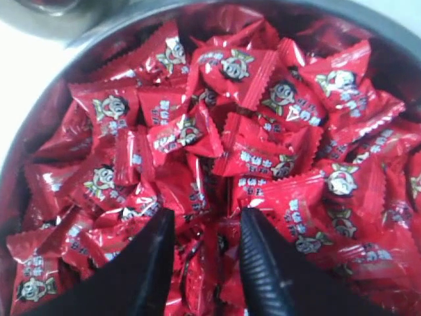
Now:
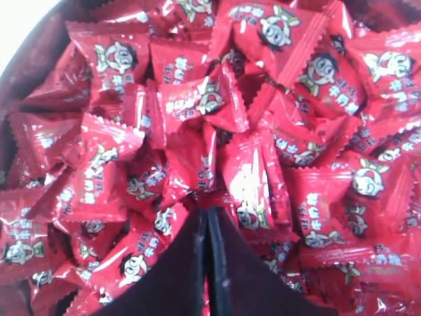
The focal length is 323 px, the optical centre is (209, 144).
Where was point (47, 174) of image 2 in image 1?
[58, 216]
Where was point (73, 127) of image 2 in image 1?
[78, 170]
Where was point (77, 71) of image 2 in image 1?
[79, 123]
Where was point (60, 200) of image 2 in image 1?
[68, 236]
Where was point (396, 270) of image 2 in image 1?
[387, 264]
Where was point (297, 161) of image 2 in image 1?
[275, 174]
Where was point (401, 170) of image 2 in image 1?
[371, 169]
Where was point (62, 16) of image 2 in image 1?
[66, 81]
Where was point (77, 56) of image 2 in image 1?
[79, 111]
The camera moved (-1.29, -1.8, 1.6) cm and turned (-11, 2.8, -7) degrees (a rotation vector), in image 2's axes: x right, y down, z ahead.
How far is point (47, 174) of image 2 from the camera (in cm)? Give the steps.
Match in image 1: (58, 216)
Lens distortion: small
Corrected for the turn = (58, 216) rotated by (11, -2.8, 7) degrees = (37, 134)
Parallax in y = 134 − 174 = -40 px
Pixels from centre = 134 − 144 = -10 px
Depth = (focal length × move down − pixels from centre × move ahead) ÷ parallax = (323 × (-1.8) − (-10) × 1.6) ÷ (-40) = (-581.4 − (-16)) ÷ (-40) = -565.4 ÷ (-40) = 14.1 cm
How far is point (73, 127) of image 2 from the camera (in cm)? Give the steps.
Match in image 1: (78, 170)
Lens distortion: small
Corrected for the turn = (78, 170) rotated by (11, -2.8, 7) degrees = (60, 90)
Parallax in y = 90 − 127 = -37 px
Pixels from centre = 90 − 144 = -54 px
Depth = (focal length × move down − pixels from centre × move ahead) ÷ parallax = (323 × (-1.8) − (-54) × 1.6) ÷ (-37) = (-581.4 − (-86.4)) ÷ (-37) = -495 ÷ (-37) = 13.4 cm
